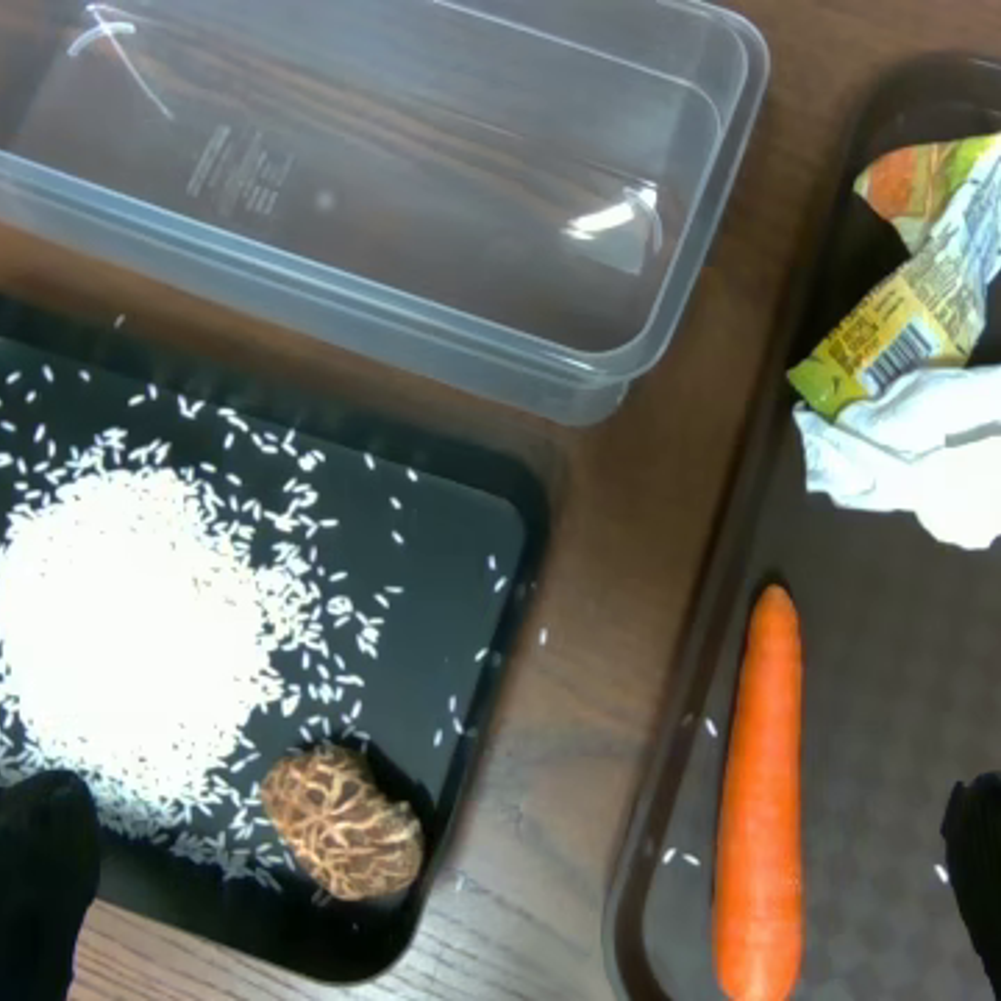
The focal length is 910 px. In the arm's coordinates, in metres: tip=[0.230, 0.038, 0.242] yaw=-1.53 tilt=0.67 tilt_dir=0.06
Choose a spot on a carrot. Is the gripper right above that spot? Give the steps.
Carrot: at (760, 793)
Where the gripper would land: (534, 731)
Gap right in the image ≈ 0.079 m
Gap up in the image ≈ -0.020 m
Image right, in the arm's axes = (cos(yaw), sin(yaw)) = (cos(-1.53), sin(-1.53)) = (0.041, -0.999)
Image up, in the arm's axes = (-sin(yaw), cos(yaw)) = (0.999, 0.041)
Move = gap right × image right + gap up × image up = 0.079 × (0.041, -0.999) + (-0.020) × (0.999, 0.041) = (-0.017, -0.080) m
Goal = tip + move = (0.230, 0.038) + (-0.017, -0.080) = (0.213, -0.042) m
Length of the move = √((-0.017)² + (-0.080)²) = 0.082 m
Lined up (within 0.02 m)? 0.082 ≥ 0.02, so no
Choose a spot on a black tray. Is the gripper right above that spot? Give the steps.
Black tray: at (996, 657)
Where the gripper would land: (534, 731)
Gap right in the image ≈ 0.174 m
Gap up in the image ≈ 0.028 m
Image right, in the arm's axes = (cos(yaw), sin(yaw)) = (cos(-1.53), sin(-1.53)) = (0.041, -0.999)
Image up, in the arm's axes = (-sin(yaw), cos(yaw)) = (0.999, 0.041)
Move = gap right × image right + gap up × image up = 0.174 × (0.041, -0.999) + 0.028 × (0.999, 0.041) = (0.035, -0.173) m
Goal = tip + move = (0.230, 0.038) + (0.035, -0.173) = (0.265, -0.135) m
Length of the move = √(0.035² + (-0.173)²) = 0.177 m
Lined up (within 0.02 m)? 0.177 ≥ 0.02, so no
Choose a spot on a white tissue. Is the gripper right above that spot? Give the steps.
White tissue: at (927, 454)
Where the gripper would land: (534, 731)
Gap right in the image ≈ 0.141 m
Gap up in the image ≈ 0.099 m
Image right, in the arm's axes = (cos(yaw), sin(yaw)) = (cos(-1.53), sin(-1.53)) = (0.041, -0.999)
Image up, in the arm's axes = (-sin(yaw), cos(yaw)) = (0.999, 0.041)
Move = gap right × image right + gap up × image up = 0.141 × (0.041, -0.999) + 0.099 × (0.999, 0.041) = (0.105, -0.137) m
Goal = tip + move = (0.230, 0.038) + (0.105, -0.137) = (0.335, -0.099) m
Length of the move = √(0.105² + (-0.137)²) = 0.173 m
Lined up (within 0.02 m)? 0.173 ≥ 0.02, so no
